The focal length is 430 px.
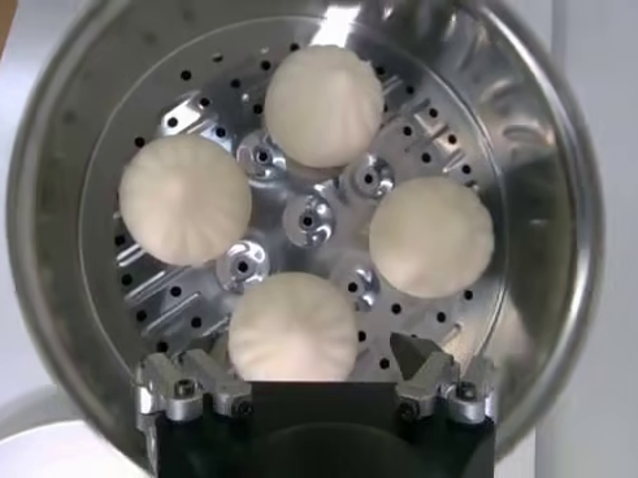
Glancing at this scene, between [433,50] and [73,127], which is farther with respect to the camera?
[433,50]

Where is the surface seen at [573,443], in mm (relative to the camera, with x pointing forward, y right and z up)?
(400, 231, -186)

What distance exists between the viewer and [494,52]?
9.70 inches

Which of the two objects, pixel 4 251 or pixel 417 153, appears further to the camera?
pixel 4 251

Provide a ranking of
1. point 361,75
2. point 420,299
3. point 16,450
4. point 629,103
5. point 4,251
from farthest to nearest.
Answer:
1. point 629,103
2. point 4,251
3. point 16,450
4. point 420,299
5. point 361,75

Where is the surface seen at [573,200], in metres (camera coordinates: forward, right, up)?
(0.228, 0.131, 0.020)

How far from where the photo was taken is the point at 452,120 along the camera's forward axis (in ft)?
0.972

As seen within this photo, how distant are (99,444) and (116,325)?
179 mm

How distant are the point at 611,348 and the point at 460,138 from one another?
25.8cm

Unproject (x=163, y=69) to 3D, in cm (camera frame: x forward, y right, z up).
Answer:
(26.7, -10.1, 10.9)

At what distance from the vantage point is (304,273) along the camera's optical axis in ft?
0.866

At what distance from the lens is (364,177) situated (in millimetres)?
285

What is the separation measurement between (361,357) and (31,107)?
0.227m

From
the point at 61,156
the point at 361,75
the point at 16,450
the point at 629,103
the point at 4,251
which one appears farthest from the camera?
the point at 629,103

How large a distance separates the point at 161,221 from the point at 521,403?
0.200 meters

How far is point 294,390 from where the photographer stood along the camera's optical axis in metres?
0.161

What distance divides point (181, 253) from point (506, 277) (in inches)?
8.03

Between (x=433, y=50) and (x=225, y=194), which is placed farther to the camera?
(x=433, y=50)

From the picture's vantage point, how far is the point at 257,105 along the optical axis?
280 millimetres

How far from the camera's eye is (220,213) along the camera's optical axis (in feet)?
0.749

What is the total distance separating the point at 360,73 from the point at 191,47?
0.114 m

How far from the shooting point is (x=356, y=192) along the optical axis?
283 mm

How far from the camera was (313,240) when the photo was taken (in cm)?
27.5
